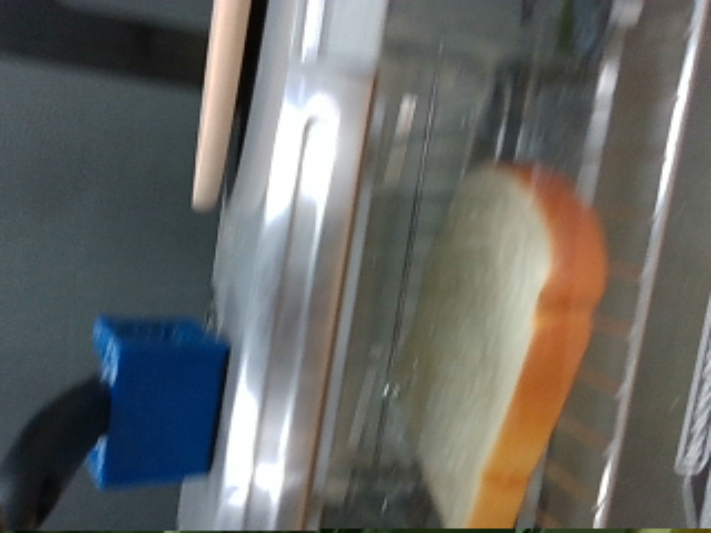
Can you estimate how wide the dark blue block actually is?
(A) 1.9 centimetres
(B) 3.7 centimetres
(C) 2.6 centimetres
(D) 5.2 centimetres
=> (B)
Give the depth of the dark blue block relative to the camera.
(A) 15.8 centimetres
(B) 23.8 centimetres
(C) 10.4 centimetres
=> (B)
